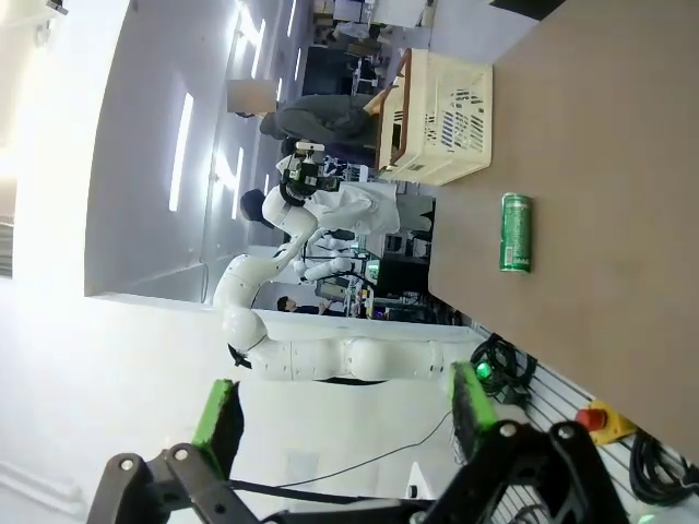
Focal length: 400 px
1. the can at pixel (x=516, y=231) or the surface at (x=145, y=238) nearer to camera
The can at pixel (x=516, y=231).
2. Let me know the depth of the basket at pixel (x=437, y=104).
0.78m.
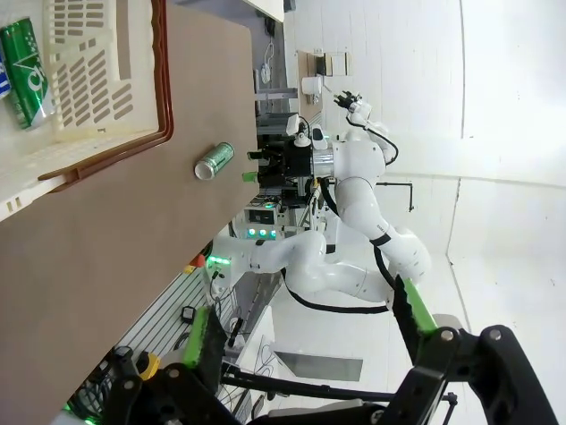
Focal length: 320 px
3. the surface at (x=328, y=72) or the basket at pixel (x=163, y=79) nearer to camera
The basket at pixel (x=163, y=79).
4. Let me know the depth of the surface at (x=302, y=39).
4.21m.
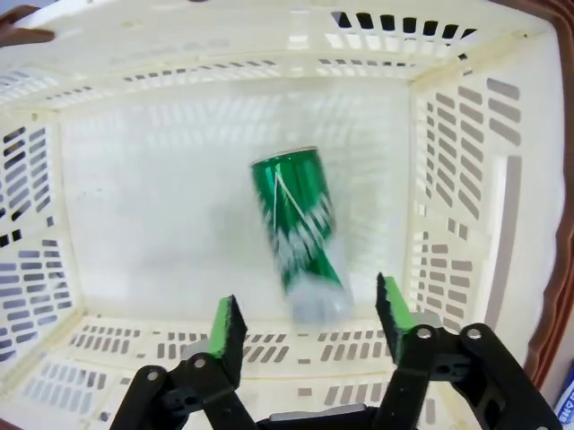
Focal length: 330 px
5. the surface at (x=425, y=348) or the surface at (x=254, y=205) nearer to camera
The surface at (x=425, y=348).
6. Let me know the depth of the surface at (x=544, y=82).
0.10m.
